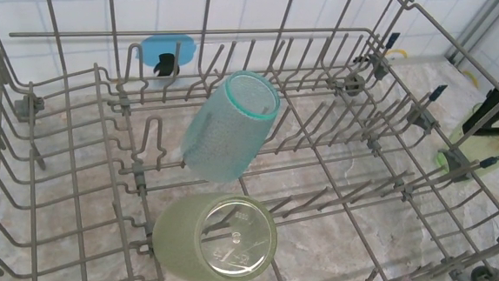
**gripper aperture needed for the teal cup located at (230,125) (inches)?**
2.7 in

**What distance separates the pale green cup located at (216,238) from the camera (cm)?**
21.7 cm

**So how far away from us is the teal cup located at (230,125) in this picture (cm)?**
29.8 cm

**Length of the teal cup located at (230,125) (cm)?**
11.7 cm

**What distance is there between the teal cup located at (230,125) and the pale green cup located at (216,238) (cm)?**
11.9 cm

